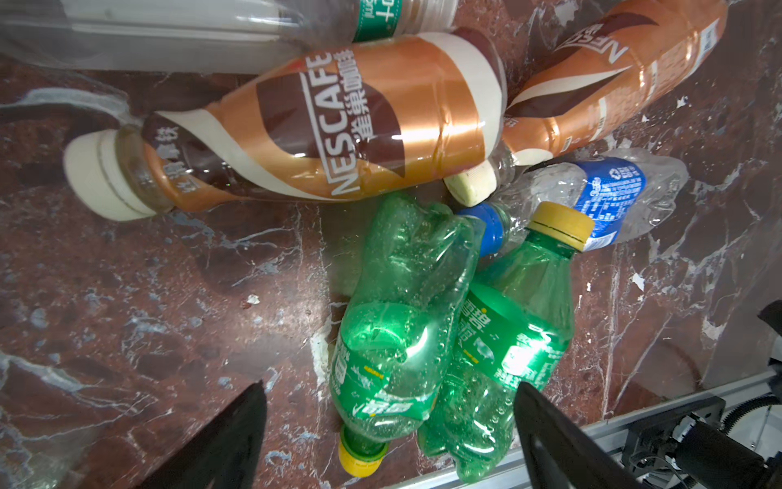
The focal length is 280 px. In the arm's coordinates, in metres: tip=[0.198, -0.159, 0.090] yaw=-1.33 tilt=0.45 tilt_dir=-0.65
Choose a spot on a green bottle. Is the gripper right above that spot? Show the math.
Green bottle: at (397, 331)
Spot straight below the gripper: (358, 344)
Offset right in the picture: about 0.015 m
Offset up in the picture: about 0.008 m
Picture right, in the arm's axes = (cos(yaw), sin(yaw)) = (cos(-1.33), sin(-1.33)) = (0.238, -0.971)
Picture up, in the arm's axes = (-sin(yaw), cos(yaw)) = (0.971, 0.238)
Move = offset right * picture right + offset up * picture up = 0.015 * (0.238, -0.971) + 0.008 * (0.971, 0.238) = (0.011, -0.013) m
Goal = tip + move = (0.198, -0.159) + (0.011, -0.013) = (0.209, -0.172) m
Distance to move = sqrt(0.011^2 + (-0.013)^2) = 0.017 m
Lined up (within 0.02 m)? 0.017 < 0.02, so yes
